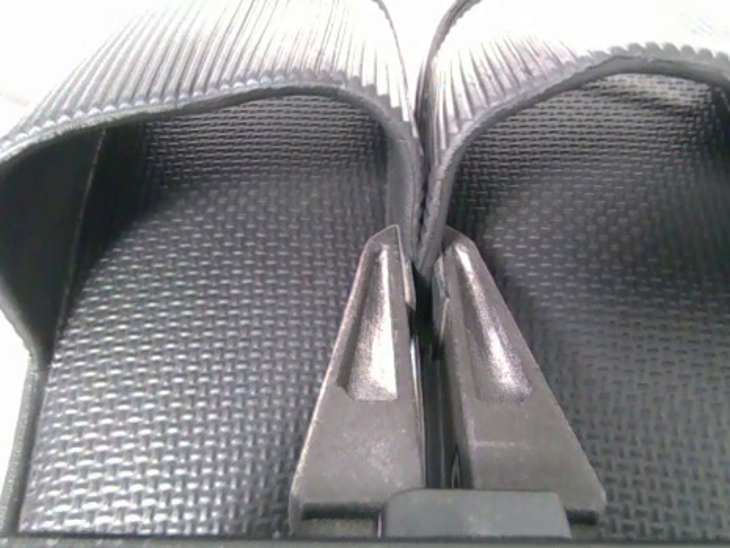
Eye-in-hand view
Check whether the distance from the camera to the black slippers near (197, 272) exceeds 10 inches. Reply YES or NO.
NO.

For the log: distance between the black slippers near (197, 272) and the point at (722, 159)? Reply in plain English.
It comes to 8.7 inches.

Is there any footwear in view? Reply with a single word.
Yes

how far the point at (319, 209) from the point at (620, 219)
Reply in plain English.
I'd say 4.7 inches.

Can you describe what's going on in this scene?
A gripper with two tapered fingers is reaching in at a pair of dark slide slippers placed side by side. Its fingertips are at the point where the ribbed straps of the two slippers meet. The insoles have a woven-looking texture, and the background is bright and nearly white.

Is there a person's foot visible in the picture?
No, there isn't one.

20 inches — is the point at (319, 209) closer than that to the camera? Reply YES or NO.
YES.

